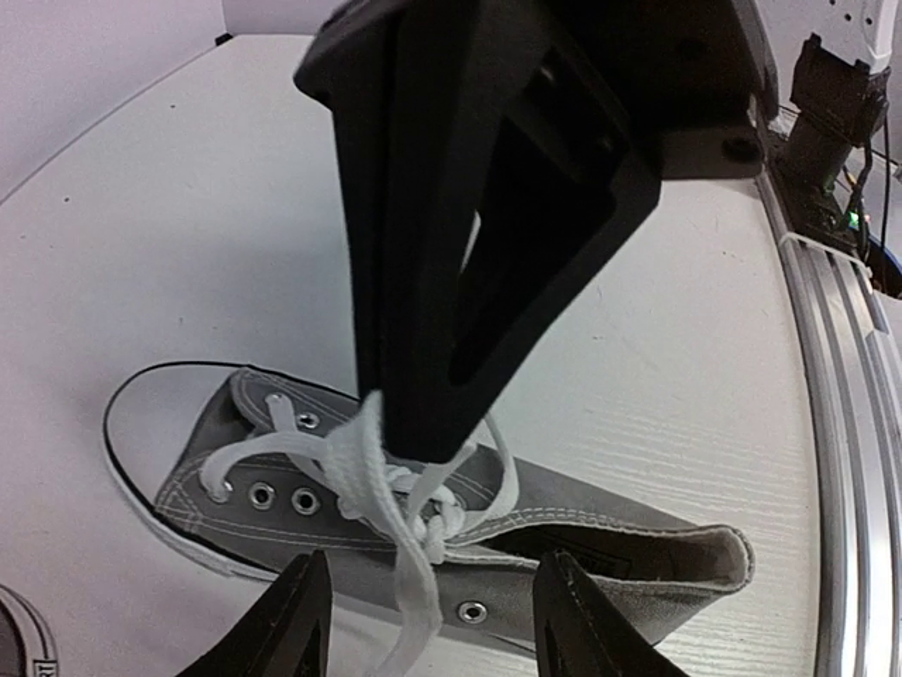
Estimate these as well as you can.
In image terms, is the metal rail seen at 832,367 left of the end effector? Answer yes or no.
no
How much more forward travel do the fingers need to be level with the metal rail seen at 832,367? Tell me briefly.
14.2 cm more.
